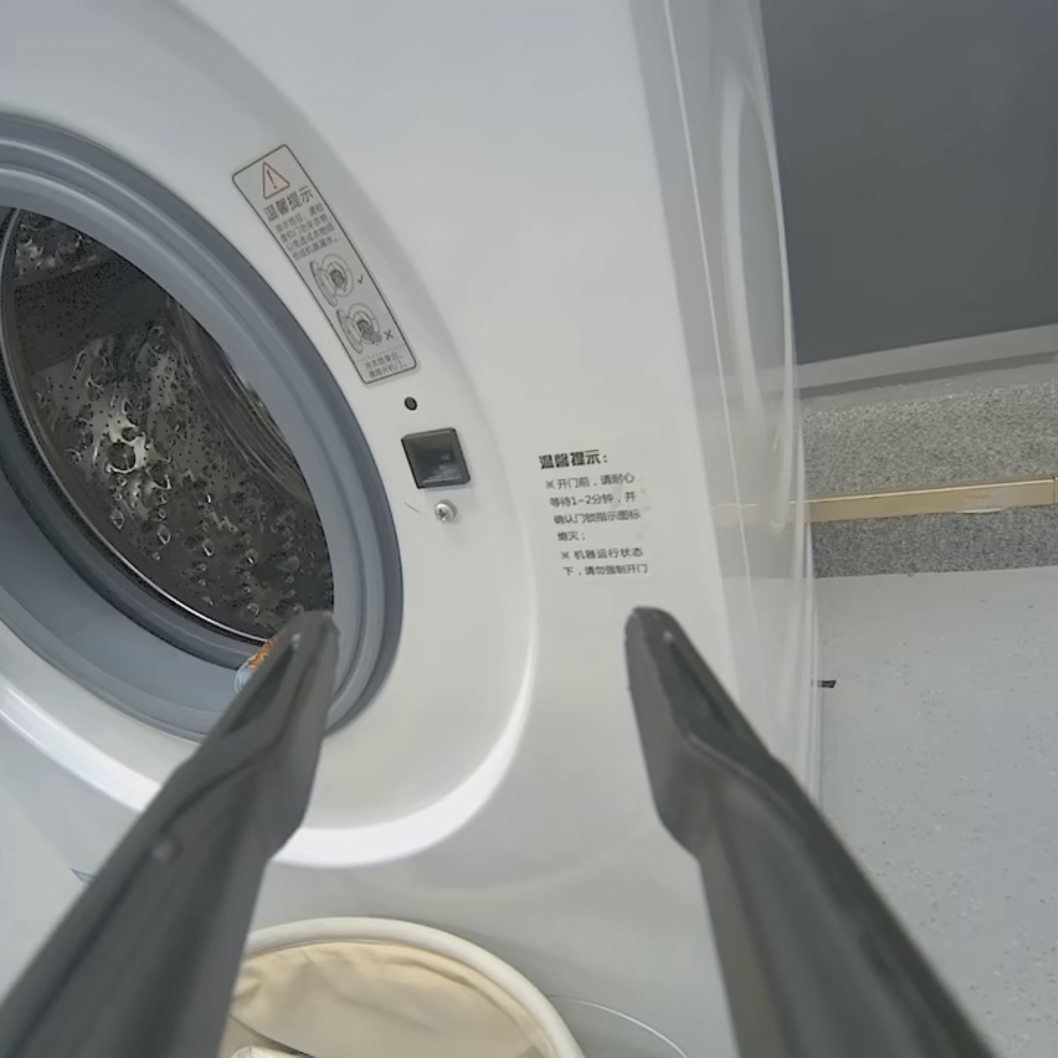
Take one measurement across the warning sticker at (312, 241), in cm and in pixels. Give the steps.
Physical size ≈ 8.4 cm
Edge pixels: (259, 159), (398, 374)
Apparent size = √((398 - 259)² + (374 - 159)²) = 256 px
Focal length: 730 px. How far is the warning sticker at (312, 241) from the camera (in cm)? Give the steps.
Depth = focal length × physical size / apparent size = 730 × 8.4 / 256 = 24.0 cm
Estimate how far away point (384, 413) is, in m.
0.276
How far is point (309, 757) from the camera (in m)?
0.088
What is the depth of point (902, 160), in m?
0.958
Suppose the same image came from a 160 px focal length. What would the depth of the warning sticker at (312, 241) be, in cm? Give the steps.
Depth = focal length × physical size / apparent size = 160 × 8.4 / 256 = 5.2 cm
